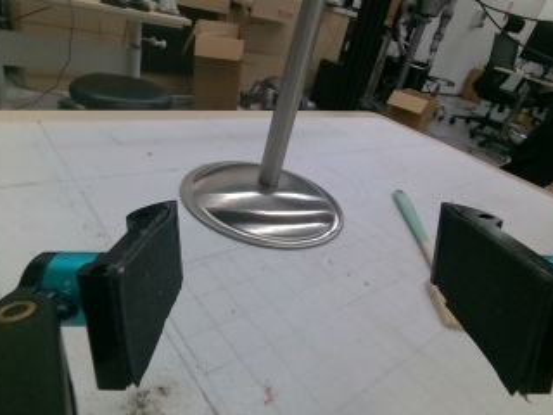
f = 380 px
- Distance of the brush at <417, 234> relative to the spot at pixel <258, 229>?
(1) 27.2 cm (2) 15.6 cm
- (2)
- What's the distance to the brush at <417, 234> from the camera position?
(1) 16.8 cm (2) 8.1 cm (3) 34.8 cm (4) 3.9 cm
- (3)
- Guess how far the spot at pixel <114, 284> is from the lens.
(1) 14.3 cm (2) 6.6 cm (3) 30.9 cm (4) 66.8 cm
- (2)
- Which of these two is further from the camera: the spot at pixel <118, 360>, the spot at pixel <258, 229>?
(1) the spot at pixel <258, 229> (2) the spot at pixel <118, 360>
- (1)
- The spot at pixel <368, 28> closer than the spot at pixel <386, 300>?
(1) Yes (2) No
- (2)
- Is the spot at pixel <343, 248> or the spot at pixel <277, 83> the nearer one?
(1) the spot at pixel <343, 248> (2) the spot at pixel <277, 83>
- (1)
